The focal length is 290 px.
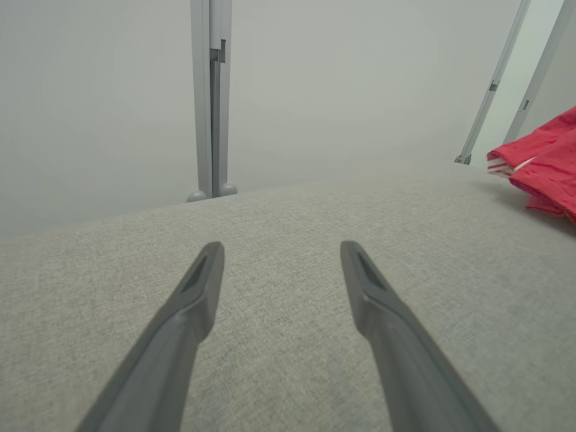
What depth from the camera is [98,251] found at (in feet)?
0.648

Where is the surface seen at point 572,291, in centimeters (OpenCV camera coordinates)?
(21.3, 5.6, 20.7)

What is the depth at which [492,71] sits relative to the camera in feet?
3.336

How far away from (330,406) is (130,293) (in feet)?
0.396

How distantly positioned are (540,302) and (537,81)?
1125 mm

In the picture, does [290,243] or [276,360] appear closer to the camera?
[276,360]

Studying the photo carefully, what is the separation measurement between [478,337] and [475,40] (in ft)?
3.453

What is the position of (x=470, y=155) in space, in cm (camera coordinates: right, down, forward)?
(73.2, -24.2, 116.3)

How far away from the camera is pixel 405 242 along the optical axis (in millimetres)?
240

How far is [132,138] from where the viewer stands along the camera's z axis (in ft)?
1.578

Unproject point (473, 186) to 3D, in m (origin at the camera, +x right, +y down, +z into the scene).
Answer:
(0.262, -0.041, 0.408)

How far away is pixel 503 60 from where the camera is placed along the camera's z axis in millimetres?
1007

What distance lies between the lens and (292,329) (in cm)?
14.9

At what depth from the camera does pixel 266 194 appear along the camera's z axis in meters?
0.314

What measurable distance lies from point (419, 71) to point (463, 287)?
2.614ft

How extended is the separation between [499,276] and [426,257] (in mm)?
53

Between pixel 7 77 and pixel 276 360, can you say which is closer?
pixel 276 360

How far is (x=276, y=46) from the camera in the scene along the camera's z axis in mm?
559

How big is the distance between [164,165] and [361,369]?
1.645ft

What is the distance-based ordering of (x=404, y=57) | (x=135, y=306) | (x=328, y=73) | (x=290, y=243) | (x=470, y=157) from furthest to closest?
(x=470, y=157) > (x=404, y=57) > (x=328, y=73) > (x=290, y=243) > (x=135, y=306)

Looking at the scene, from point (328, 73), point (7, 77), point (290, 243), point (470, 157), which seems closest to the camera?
point (290, 243)

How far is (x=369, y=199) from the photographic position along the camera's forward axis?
0.322m

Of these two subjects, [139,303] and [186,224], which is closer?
[139,303]
